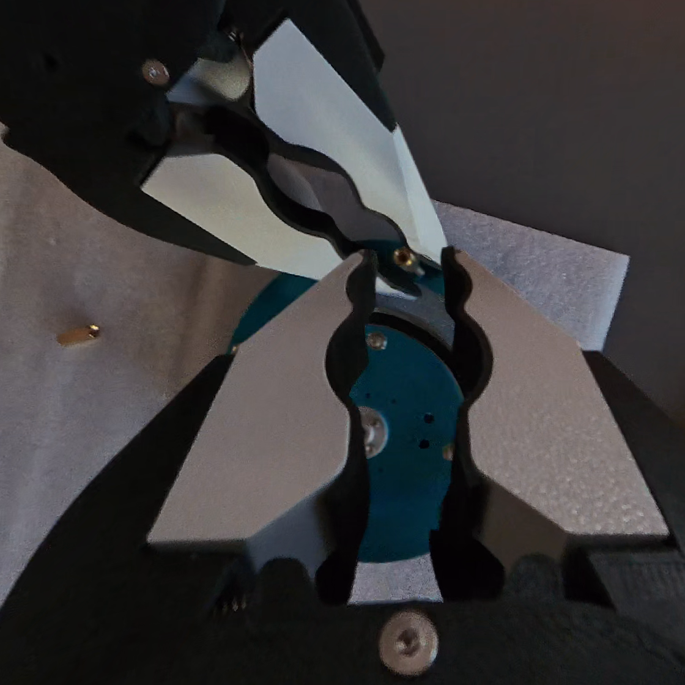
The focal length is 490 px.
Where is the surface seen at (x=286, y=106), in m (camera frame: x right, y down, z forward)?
(-0.015, -0.066, 0.134)

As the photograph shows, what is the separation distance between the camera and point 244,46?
12.9 cm

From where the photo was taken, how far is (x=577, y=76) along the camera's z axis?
0.182 m

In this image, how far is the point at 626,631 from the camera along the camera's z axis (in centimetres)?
5.0

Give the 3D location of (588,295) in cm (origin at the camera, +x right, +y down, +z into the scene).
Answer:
(10.3, -2.0, 19.1)

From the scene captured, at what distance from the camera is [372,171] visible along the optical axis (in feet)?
0.486

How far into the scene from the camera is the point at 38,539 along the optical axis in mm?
259

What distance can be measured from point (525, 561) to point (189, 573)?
0.135 feet

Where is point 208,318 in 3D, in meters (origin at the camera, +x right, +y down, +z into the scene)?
(-0.056, -0.012, 0.227)

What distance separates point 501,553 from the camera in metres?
0.073

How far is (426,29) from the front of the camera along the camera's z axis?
7.58 inches

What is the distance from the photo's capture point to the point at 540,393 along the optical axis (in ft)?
0.271

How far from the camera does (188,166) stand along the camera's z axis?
145mm

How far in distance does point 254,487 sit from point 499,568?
0.167m
